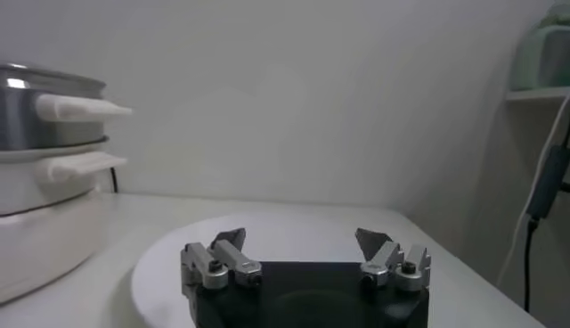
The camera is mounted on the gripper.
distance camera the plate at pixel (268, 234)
About 45.0 cm.
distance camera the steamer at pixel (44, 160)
About 27.4 cm.
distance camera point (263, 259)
About 39.1 cm.
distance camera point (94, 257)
About 36.8 cm.
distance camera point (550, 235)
About 69.0 cm.
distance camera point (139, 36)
About 57.4 cm.
